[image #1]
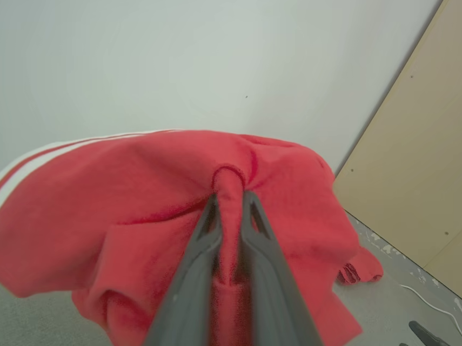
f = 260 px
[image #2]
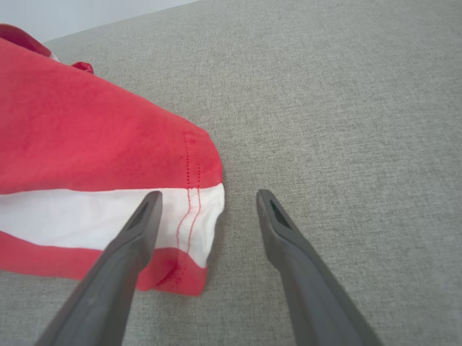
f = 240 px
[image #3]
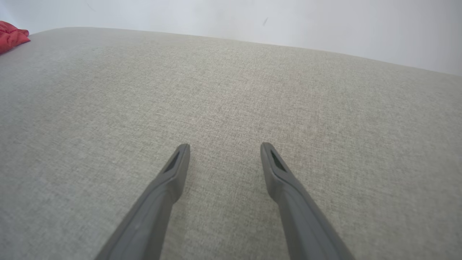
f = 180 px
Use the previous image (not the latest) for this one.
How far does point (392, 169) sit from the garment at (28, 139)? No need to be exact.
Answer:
20 centimeters
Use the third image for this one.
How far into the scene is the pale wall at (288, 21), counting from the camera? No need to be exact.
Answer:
39 centimeters
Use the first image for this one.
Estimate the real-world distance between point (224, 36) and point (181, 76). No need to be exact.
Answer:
13 centimeters
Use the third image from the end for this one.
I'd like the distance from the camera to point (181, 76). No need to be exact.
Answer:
56 centimeters
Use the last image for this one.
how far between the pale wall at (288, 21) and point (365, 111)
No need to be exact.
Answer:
35 centimeters
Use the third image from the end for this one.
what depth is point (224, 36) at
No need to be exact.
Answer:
58 centimeters
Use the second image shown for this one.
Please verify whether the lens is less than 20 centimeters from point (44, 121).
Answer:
yes
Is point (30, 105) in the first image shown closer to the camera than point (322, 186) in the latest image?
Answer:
no
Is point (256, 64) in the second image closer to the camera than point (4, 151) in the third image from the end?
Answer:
yes
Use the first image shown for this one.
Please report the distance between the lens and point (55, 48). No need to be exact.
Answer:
39 centimeters
